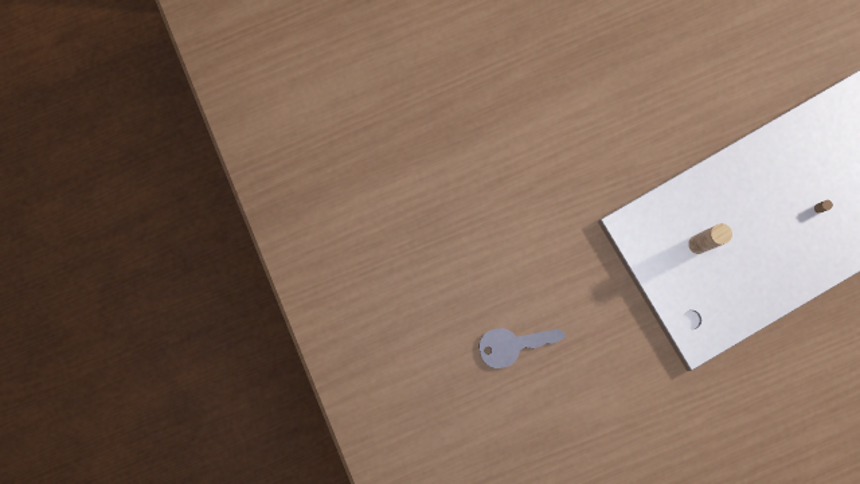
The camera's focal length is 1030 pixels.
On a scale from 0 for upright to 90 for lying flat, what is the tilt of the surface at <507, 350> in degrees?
Approx. 90°.
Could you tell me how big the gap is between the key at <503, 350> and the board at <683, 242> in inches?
Approx. 1.7 in.
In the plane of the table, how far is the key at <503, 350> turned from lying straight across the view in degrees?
Approx. 11°.
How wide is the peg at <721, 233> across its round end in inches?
Approx. 0.4 in.
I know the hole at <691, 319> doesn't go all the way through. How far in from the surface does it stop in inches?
Approx. 0.2 in.
